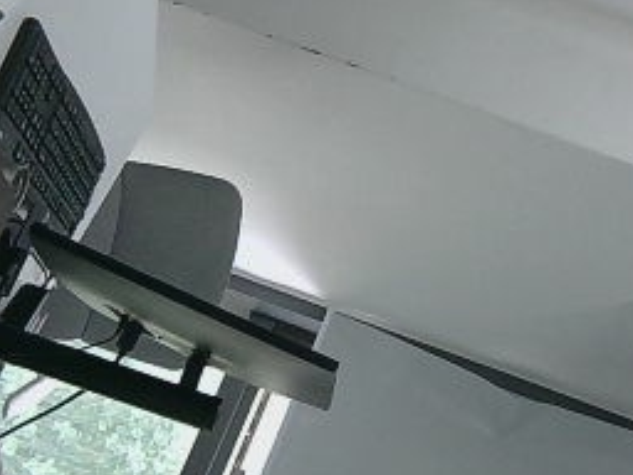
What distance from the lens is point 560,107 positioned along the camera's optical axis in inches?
96.07

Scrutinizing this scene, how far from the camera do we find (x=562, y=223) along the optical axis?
2.599 metres

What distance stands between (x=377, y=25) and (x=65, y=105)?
121.2 centimetres

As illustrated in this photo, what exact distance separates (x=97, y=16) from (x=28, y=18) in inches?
9.10

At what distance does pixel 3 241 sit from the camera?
1.287 meters

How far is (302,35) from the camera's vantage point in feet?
8.037

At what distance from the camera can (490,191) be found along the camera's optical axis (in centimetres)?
259.9

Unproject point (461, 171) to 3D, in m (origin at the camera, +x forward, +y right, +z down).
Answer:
(2.579, 0.323, -0.146)

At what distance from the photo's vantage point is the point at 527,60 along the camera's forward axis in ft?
8.200

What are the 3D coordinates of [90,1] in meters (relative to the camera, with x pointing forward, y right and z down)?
(1.413, -0.276, -0.288)

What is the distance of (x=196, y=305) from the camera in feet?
3.451

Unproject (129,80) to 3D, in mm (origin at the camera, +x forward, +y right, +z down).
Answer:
(1682, -272, -228)

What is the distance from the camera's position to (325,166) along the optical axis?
2.723 meters

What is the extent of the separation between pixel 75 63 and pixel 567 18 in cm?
145.2

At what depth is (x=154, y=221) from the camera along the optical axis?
92.00 inches
